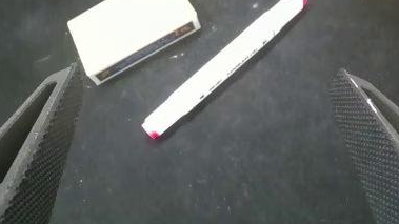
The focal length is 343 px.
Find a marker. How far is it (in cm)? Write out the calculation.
Pixel: (226, 64)
Edge pixels: (217, 54), (234, 72)
Span in the image = √((234 - 217)² + (72 - 54)²) = 25 px
Physical span ≈ 1.8 cm
Distance = focal length × physical span / span in the image = 343 × 1.8 / 25 = 24.7 cm
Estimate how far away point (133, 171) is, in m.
0.238
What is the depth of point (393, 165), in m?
0.083
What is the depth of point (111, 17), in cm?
27.7
